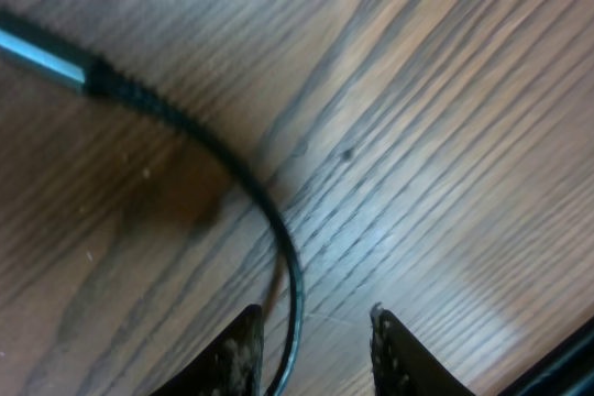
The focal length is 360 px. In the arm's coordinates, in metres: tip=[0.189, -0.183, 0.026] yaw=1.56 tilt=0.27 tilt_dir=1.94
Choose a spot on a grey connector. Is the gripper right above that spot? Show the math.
Grey connector: at (8, 34)
Going straight down, the gripper lands at: (294, 256)
Offset right in the picture ≈ -0.070 m
Offset up in the picture ≈ 0.071 m
Picture right, in the arm's axes = (cos(yaw), sin(yaw)) = (cos(1.56), sin(1.56)) = (0.011, 1.000)
Picture up, in the arm's axes = (-sin(yaw), cos(yaw)) = (-1.000, 0.011)
Move = offset right · picture right + offset up · picture up = -0.070 · (0.011, 1.000) + 0.071 · (-1.000, 0.011) = (-0.072, -0.069) m
New position = tip + move = (0.189, -0.183) + (-0.072, -0.069) = (0.117, -0.252) m
Distance to move = √((-0.072)² + (-0.069)²) = 0.100 m
Lined up (within 0.02 m)? 0.100 ≥ 0.02, so no
